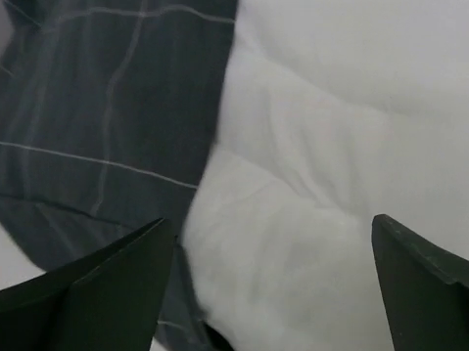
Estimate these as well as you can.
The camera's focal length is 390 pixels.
* **the pillowcase at (117, 84) L-R distance from jaws:** left by 0.10 meters
* **tool tip to the pillowcase at (117, 84) along axis:** 0.11 meters
